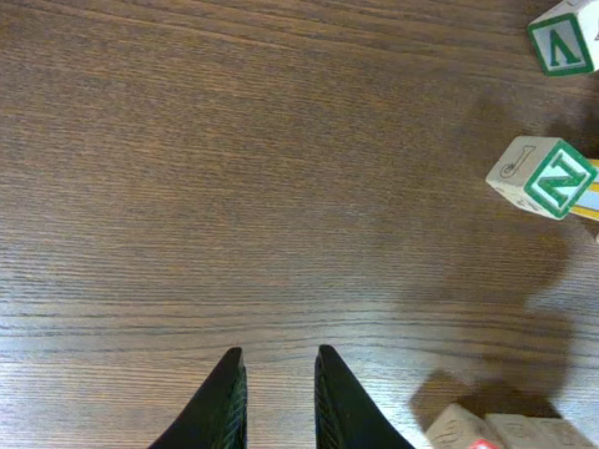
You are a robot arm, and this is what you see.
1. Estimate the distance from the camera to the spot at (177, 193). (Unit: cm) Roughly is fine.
It's 20 cm away.
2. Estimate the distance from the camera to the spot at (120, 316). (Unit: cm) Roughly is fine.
It's 21 cm away.
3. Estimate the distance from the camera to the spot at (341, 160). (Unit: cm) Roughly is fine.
It's 21 cm away.
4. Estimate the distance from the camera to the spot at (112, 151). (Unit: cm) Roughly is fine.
It's 19 cm away.
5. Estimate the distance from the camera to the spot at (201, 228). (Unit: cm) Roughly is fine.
It's 21 cm away.
